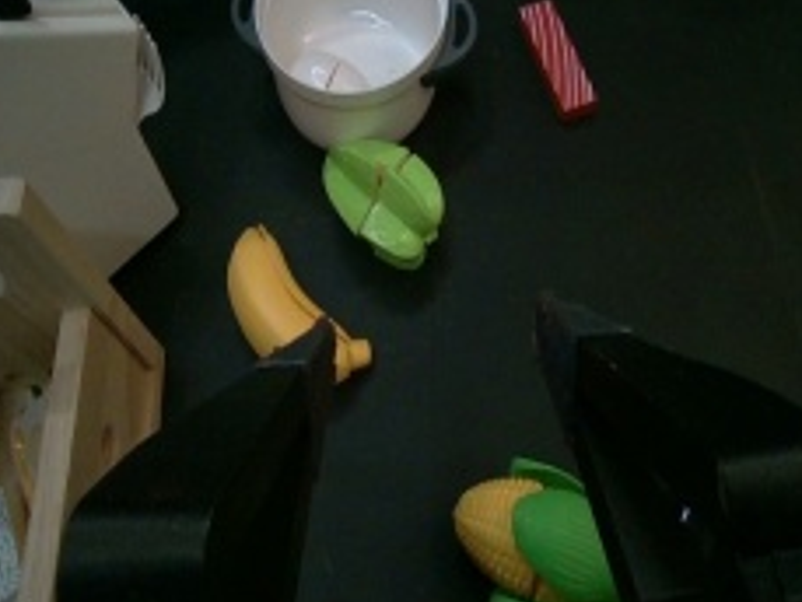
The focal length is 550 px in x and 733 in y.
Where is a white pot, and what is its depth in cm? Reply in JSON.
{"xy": [351, 15], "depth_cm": 40.0}
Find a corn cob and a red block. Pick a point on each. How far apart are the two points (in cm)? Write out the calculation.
Corn cob: pixel (548, 540), depth ~ 23.8 cm
Red block: pixel (555, 57), depth ~ 39.2 cm
Offset in the image plane ~ 20.1 cm
Depth offset = 39.2 - 23.8 = 15.4 cm
Total distance = sqrt(offset in the image plane**2 + depth offset**2) = sqrt(20.1**2 + 15.4**2) = 25.3 cm
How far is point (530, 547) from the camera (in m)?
0.240
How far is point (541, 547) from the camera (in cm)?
23.8
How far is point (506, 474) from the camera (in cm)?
29.4
